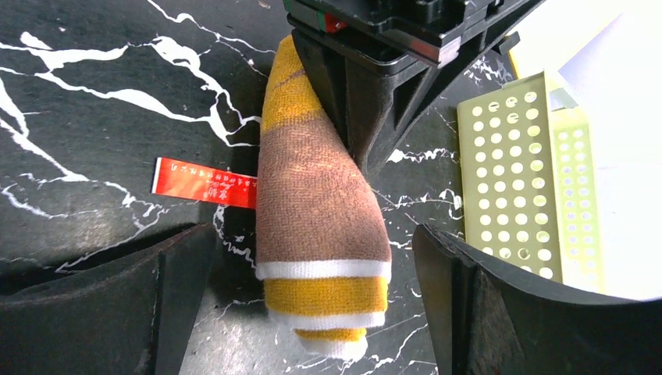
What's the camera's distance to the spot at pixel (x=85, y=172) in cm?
12.3 cm
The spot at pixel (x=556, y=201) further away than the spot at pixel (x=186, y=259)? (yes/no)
Yes
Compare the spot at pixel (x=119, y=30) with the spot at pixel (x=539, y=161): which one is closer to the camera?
The spot at pixel (x=119, y=30)
